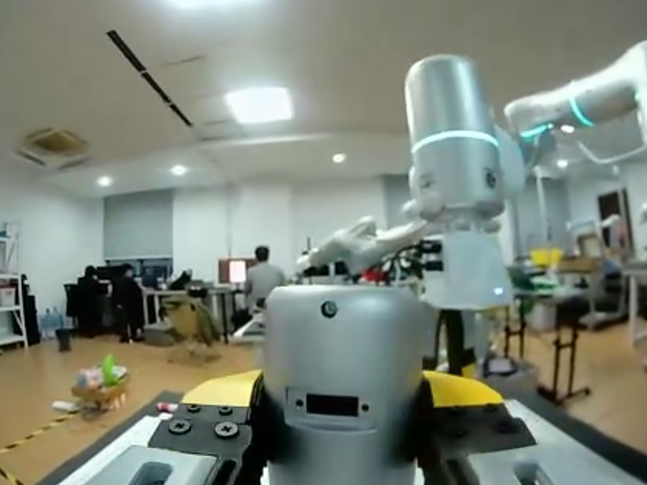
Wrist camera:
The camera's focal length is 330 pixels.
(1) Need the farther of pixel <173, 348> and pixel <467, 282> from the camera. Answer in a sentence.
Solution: Seen from the camera, of pixel <173, 348> and pixel <467, 282> the further one is pixel <173, 348>.
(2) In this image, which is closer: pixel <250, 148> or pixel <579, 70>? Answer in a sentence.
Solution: Between pixel <250, 148> and pixel <579, 70>, the lens is nearest to pixel <579, 70>.
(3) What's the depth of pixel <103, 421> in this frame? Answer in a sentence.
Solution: The z-distance from the camera to pixel <103, 421> is 1.61 m.
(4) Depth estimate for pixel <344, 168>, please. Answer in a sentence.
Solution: In camera coordinates, pixel <344, 168> has a depth of 4.84 m.
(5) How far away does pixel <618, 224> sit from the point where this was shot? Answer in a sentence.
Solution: Measured from the camera, pixel <618, 224> is 3.33 m away.
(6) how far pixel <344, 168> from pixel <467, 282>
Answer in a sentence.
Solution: Measured in 3D, the distance from pixel <344, 168> to pixel <467, 282> is 4.70 m.
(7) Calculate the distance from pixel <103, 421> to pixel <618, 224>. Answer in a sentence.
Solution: The distance from pixel <103, 421> to pixel <618, 224> is 6.26 m.
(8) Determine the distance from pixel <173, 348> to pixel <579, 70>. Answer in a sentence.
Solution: Pixel <579, 70> lies at a distance from pixel <173, 348> of about 5.60 m.
